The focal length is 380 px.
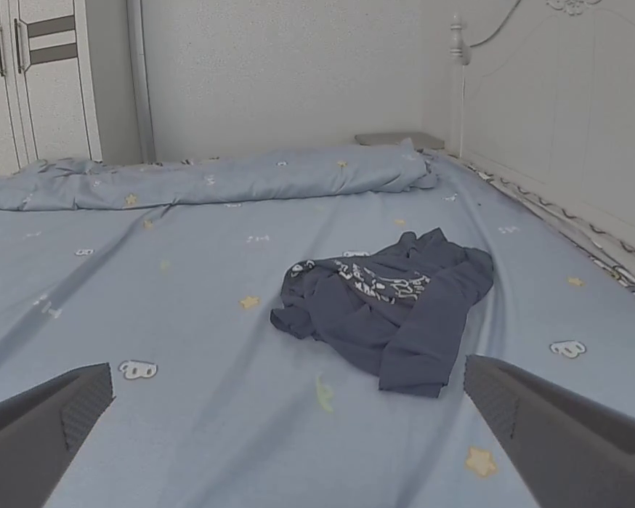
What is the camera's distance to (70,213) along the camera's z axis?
95.3 centimetres

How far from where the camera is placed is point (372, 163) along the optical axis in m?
1.089

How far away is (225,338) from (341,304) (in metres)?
0.166

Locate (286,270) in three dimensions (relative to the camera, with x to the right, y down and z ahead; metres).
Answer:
(-0.051, 0.028, 0.632)

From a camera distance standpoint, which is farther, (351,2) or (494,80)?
(351,2)

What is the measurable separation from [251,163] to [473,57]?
2.991 ft

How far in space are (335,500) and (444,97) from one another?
5.650 ft

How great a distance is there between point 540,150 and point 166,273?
1005mm

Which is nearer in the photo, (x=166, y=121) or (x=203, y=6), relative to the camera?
(x=203, y=6)

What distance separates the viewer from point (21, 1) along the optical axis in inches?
42.12

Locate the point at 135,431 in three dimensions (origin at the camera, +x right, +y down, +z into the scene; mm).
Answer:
(-186, 194, 362)

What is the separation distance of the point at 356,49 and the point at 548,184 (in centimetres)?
130.3

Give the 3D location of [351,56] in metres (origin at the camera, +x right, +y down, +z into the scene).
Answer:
(0.195, -1.026, 1.813)

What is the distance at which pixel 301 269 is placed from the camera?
624mm

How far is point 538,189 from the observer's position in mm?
998

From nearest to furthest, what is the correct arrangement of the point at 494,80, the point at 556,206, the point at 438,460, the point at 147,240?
1. the point at 438,460
2. the point at 147,240
3. the point at 556,206
4. the point at 494,80

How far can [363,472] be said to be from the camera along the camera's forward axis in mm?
342

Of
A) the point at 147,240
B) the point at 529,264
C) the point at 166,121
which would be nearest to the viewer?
the point at 529,264

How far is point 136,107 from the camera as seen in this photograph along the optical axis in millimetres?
1780

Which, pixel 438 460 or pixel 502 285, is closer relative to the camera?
pixel 438 460

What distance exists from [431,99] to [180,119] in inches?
53.16

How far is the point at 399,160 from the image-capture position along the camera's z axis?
1102 millimetres

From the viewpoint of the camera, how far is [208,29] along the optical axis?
5.501ft
